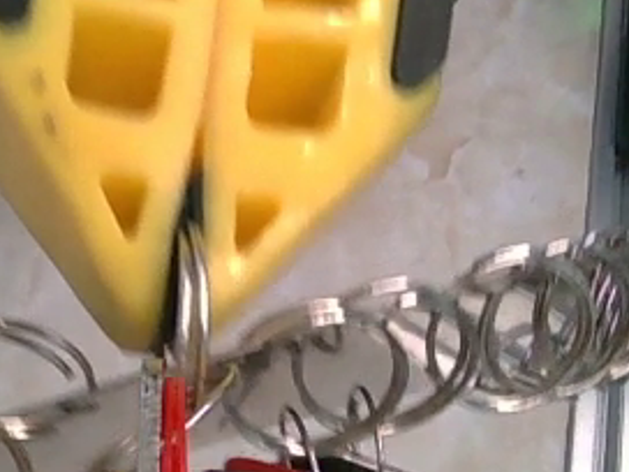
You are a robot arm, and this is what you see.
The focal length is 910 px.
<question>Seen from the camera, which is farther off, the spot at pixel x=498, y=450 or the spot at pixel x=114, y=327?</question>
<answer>That would be the spot at pixel x=498, y=450.</answer>
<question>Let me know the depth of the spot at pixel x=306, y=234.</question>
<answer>It's about 10.0 centimetres away.</answer>
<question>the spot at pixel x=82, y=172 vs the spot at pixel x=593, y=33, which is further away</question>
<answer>The spot at pixel x=593, y=33, I'd say.</answer>
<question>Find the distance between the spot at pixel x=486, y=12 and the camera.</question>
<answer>Around 52.4 centimetres.</answer>
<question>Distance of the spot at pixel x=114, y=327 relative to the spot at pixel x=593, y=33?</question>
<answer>About 46.8 centimetres apart.</answer>
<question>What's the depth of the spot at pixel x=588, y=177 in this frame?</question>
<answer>Looks like 46.8 centimetres.</answer>
